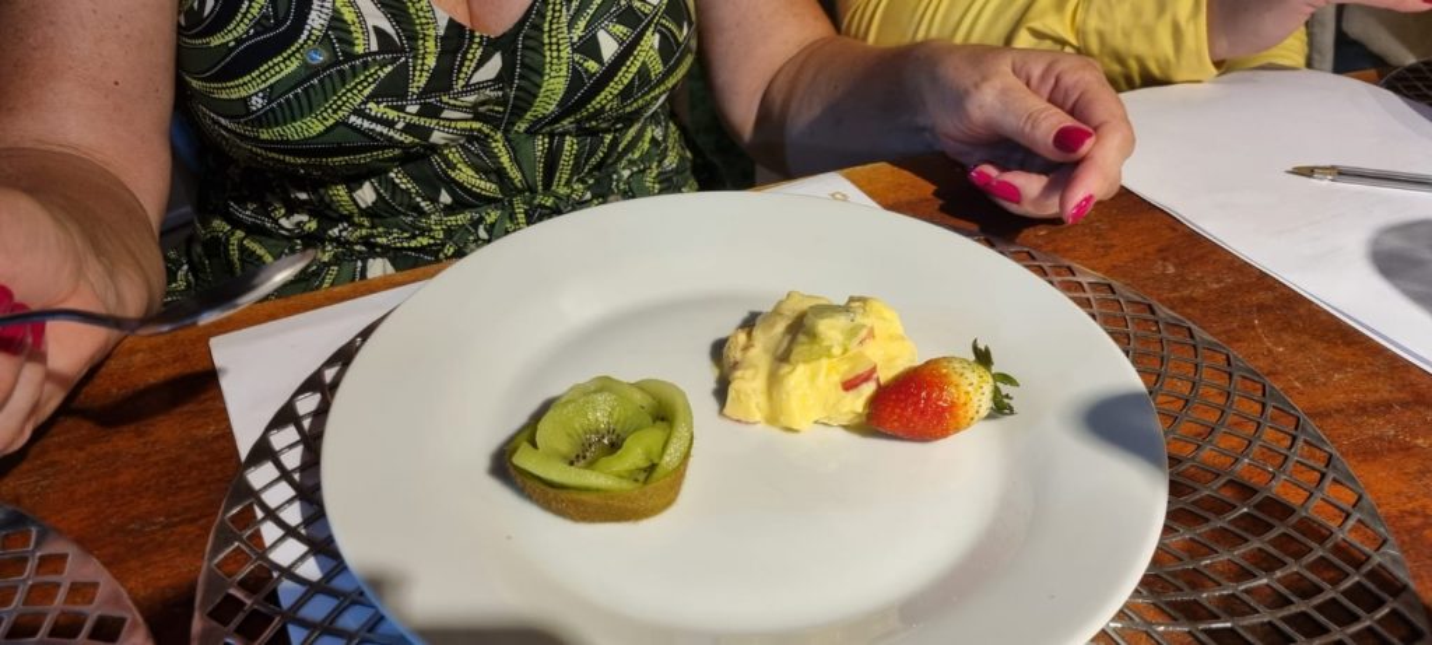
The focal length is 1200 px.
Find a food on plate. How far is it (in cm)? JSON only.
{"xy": [813, 361], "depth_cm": 37.0}
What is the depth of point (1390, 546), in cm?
32.7
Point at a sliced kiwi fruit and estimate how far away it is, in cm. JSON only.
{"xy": [606, 451], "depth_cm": 36.0}
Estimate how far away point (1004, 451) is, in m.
0.359
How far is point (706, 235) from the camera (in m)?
0.441
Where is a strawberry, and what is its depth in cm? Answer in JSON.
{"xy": [940, 398], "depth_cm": 35.7}
